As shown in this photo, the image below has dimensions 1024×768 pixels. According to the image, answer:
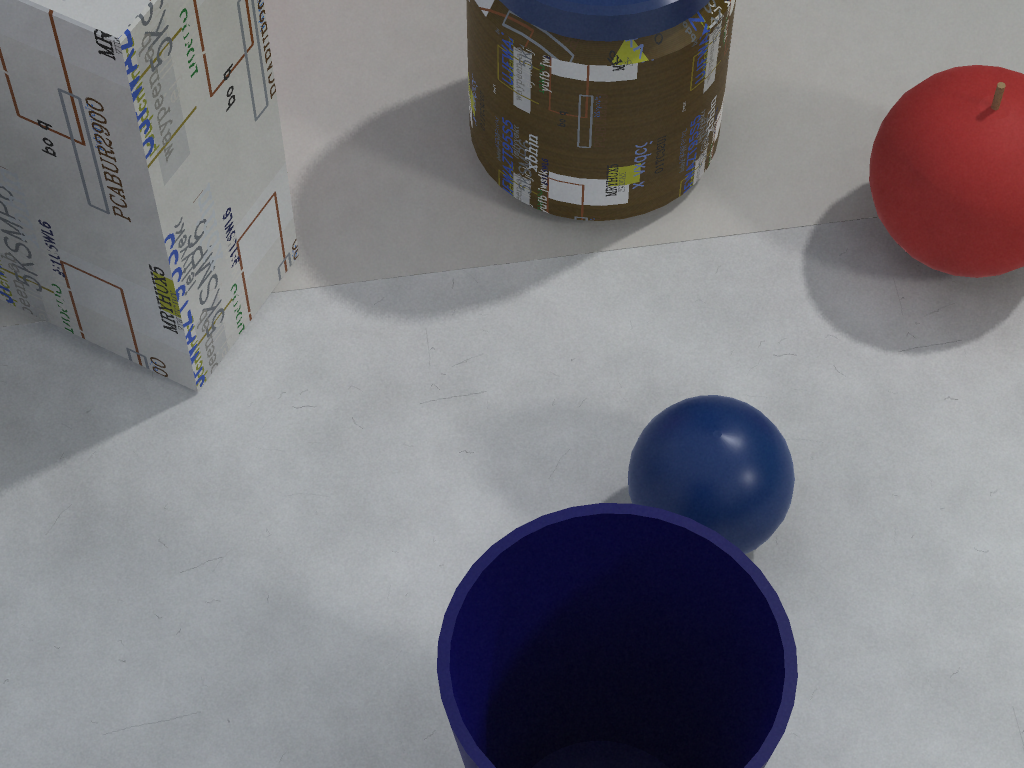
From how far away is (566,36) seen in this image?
646 mm

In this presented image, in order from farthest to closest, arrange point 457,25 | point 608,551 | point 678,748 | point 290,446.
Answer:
point 457,25 → point 290,446 → point 678,748 → point 608,551

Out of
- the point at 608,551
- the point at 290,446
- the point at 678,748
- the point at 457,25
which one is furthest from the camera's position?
the point at 457,25

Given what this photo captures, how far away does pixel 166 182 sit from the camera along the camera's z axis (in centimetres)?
60.3

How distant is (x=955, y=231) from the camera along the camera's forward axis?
668mm

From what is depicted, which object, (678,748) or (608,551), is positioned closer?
(608,551)

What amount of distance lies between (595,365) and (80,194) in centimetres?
17.2

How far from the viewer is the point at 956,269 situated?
2.242ft

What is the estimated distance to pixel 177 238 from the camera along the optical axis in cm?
62.4

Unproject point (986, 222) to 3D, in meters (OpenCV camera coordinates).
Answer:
(0.145, -0.049, 0.664)

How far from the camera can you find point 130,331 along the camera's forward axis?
2.207ft

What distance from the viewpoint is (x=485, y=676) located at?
55.1 cm

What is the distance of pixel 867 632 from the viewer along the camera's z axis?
637 mm

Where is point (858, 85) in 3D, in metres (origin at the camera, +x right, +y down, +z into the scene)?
(0.120, -0.104, 0.753)

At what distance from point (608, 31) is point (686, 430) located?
0.122 m

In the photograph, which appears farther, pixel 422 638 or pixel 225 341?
pixel 225 341

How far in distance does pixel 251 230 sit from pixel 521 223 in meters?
0.098

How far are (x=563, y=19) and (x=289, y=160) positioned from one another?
5.30 inches

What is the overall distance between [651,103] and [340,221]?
0.385ft

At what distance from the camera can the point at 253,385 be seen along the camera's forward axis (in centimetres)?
68.5

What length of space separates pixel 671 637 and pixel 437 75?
0.874ft

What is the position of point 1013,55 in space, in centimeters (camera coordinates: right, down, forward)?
(17.6, -11.5, 76.0)
